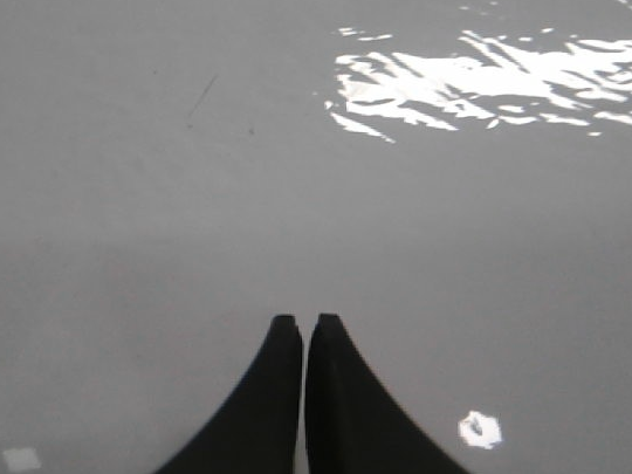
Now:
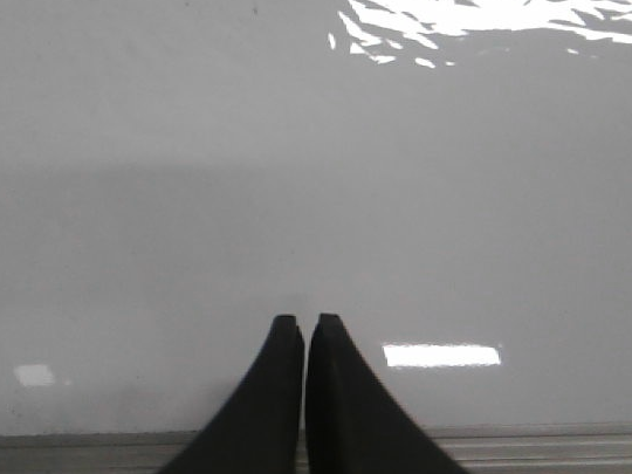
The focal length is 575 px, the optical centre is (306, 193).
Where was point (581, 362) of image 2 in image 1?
[561, 463]
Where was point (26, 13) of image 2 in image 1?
[42, 137]
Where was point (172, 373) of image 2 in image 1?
hidden
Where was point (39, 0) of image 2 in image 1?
[54, 125]
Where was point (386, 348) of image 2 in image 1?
hidden
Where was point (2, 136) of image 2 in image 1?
[16, 250]
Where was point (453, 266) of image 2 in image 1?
[437, 369]
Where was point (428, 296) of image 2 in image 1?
[415, 400]
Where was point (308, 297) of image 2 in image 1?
hidden
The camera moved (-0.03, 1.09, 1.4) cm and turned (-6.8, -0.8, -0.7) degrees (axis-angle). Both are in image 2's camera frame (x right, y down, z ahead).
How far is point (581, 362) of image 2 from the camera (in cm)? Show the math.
Match in image 1: (561, 463)
Lens distortion: small
Without the rotation = (561, 463) rotated by (6.8, 0.8, 0.7) degrees = (556, 388)
Disparity in y = 388 − 362 = 26 px
Pixels from centre = 388 − 193 = 195 px
Depth = (focal length × move down − pixels from centre × move ahead) ÷ disparity = (575 × 1.09 − 195 × 1.4) ÷ 26 = (626.75 − 273) ÷ 26 = 353.75 ÷ 26 = 13.6 cm
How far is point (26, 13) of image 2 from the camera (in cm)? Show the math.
Match in image 1: (42, 137)
Lens distortion: small
Without the rotation = (42, 137) rotated by (6.8, 0.8, 0.7) degrees = (48, 64)
Disparity in y = 64 − 13 = 51 px
Pixels from centre = 64 − 193 = -129 px
Depth = (focal length × move down − pixels from centre × move ahead) ÷ disparity = (575 × 1.09 − (-129) × 1.4) ÷ 51 = (626.75 − (-180.6)) ÷ 51 = 807.35 ÷ 51 = 15.8 cm
